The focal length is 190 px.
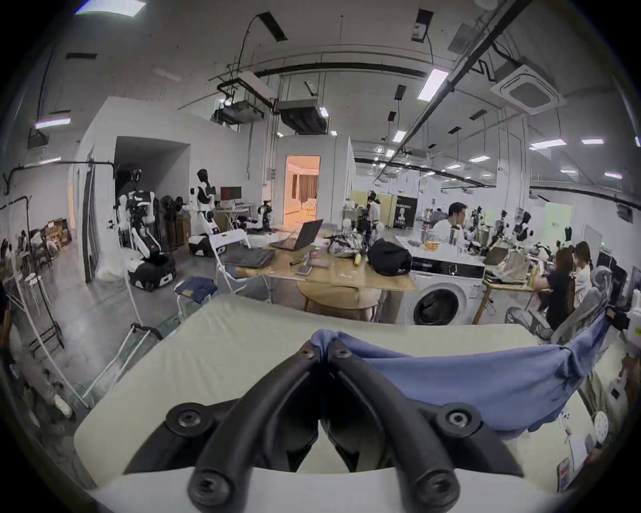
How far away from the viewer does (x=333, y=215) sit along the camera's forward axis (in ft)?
19.129

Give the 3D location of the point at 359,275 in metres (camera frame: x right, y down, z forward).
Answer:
(0.204, 0.097, 1.003)

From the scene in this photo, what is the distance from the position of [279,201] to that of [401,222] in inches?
178.16

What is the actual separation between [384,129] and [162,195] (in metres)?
8.685

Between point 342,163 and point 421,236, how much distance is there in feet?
16.207

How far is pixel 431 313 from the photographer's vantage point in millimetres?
1149

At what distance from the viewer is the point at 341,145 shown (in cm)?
520.0

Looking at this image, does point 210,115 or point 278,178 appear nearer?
point 210,115

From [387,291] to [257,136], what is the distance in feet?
18.856

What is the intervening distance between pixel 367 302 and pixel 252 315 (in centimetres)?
81.4

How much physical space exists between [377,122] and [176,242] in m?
8.687

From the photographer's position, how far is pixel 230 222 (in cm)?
378.2

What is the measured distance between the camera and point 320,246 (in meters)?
1.357

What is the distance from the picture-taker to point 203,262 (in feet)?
9.254

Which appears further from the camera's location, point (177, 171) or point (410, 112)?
point (410, 112)

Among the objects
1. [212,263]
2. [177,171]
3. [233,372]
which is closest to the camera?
[233,372]

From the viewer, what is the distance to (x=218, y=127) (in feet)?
12.602

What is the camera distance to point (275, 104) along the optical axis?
12.773 ft

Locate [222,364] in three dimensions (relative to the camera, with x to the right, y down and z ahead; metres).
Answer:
(-0.343, 0.373, 0.536)

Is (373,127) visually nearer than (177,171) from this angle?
No

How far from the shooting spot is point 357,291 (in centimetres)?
145.6

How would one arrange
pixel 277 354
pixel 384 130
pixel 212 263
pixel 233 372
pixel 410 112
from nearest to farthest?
pixel 233 372, pixel 277 354, pixel 212 263, pixel 410 112, pixel 384 130

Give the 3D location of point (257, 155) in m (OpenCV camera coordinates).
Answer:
(-1.897, -3.024, 4.949)
